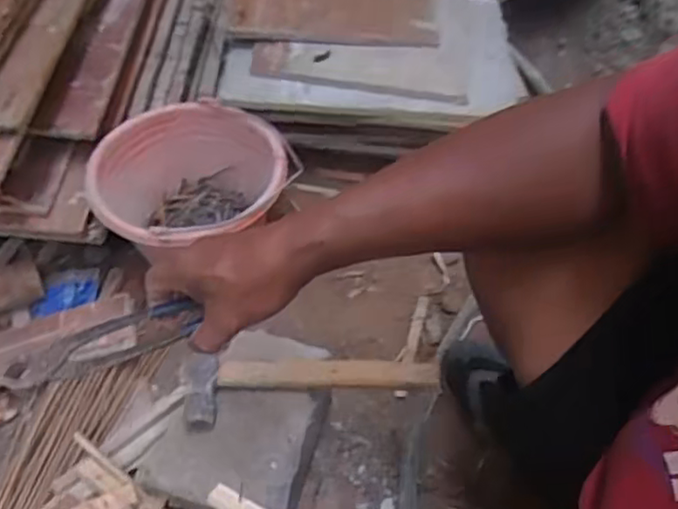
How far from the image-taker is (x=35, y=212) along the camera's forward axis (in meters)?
0.86

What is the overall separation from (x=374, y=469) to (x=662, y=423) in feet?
1.74

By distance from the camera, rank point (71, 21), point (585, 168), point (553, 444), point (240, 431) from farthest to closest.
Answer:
point (71, 21), point (240, 431), point (553, 444), point (585, 168)

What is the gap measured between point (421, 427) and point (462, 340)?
146 millimetres

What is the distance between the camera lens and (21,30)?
827mm

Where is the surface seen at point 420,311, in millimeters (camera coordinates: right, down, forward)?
(118, 84, 939)

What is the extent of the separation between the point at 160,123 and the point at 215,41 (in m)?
0.37

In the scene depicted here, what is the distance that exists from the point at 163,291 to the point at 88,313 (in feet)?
1.47

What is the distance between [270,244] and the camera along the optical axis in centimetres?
43.6

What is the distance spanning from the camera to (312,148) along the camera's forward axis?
1013 millimetres

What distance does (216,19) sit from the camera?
3.953 ft

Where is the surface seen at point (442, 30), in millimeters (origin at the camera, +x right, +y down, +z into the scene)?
(162, -345, 1049)

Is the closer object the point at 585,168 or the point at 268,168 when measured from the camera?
the point at 585,168

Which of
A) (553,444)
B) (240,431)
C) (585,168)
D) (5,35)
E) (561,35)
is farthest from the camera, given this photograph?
(561,35)

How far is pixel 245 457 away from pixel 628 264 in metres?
0.45

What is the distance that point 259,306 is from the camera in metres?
0.45

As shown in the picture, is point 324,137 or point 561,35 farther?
point 561,35

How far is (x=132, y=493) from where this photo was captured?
0.71 meters

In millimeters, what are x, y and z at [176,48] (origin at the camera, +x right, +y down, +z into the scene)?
(-270, -339, 1118)

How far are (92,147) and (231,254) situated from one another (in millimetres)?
525

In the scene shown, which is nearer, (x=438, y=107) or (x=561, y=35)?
(x=438, y=107)

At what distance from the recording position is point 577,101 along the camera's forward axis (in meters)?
0.42

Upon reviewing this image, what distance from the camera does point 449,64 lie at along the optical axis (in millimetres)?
1049
